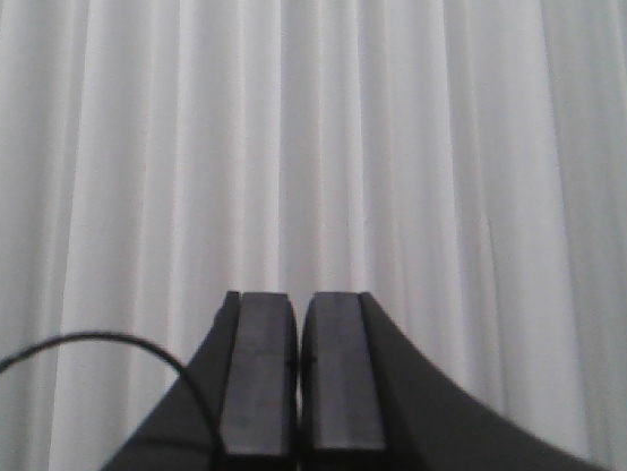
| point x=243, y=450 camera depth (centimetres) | 7.3 |
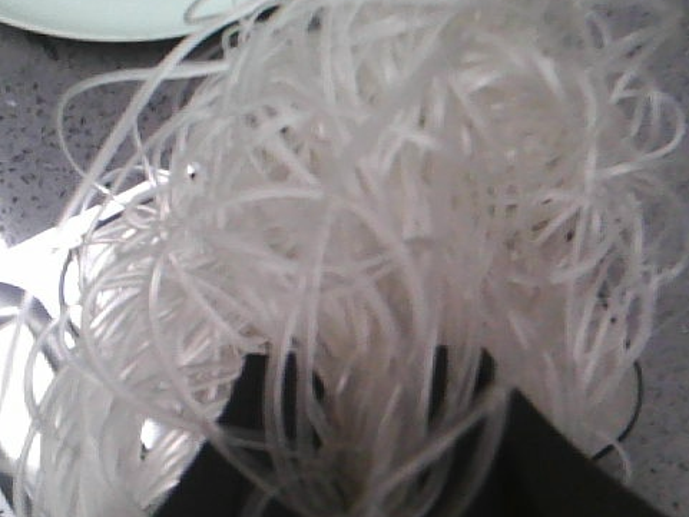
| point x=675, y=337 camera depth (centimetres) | 28.0 |
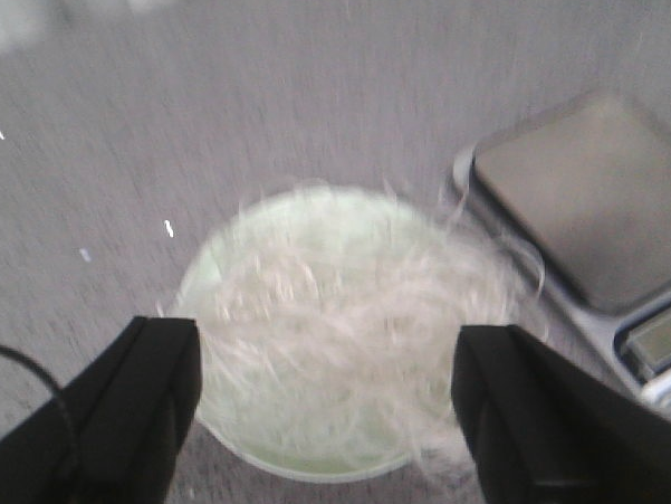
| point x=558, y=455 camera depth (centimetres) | 7.6 |
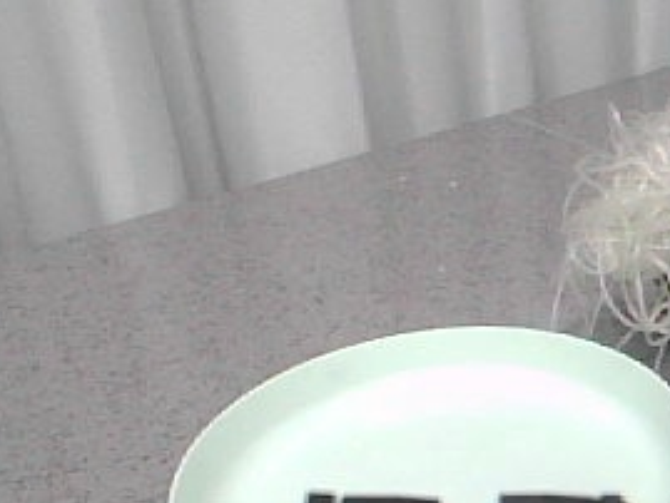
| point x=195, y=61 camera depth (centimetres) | 79.9 |
